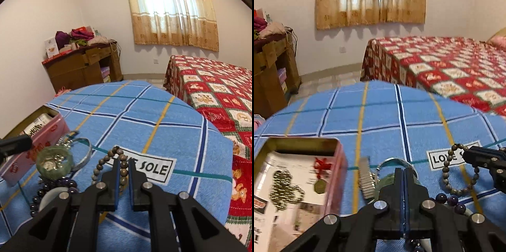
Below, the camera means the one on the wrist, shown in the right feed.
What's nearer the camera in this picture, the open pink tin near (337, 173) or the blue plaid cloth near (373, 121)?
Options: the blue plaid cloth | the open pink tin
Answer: the open pink tin
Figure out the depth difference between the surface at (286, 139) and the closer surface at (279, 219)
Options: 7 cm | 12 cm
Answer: 7 cm
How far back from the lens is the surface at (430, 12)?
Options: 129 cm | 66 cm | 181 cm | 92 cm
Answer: 181 cm
